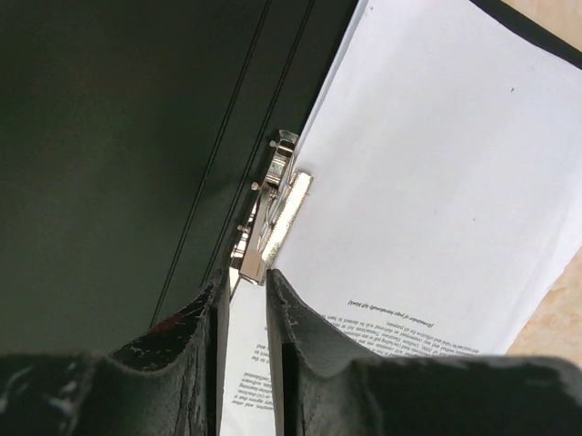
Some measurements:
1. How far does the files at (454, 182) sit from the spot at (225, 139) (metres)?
0.140 metres
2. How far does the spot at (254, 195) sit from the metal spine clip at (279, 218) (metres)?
0.019 metres
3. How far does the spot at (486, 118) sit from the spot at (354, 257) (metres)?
0.111 metres
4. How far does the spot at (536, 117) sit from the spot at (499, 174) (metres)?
0.039 metres
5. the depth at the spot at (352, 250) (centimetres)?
24.1 centimetres
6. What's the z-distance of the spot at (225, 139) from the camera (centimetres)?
20.0 centimetres
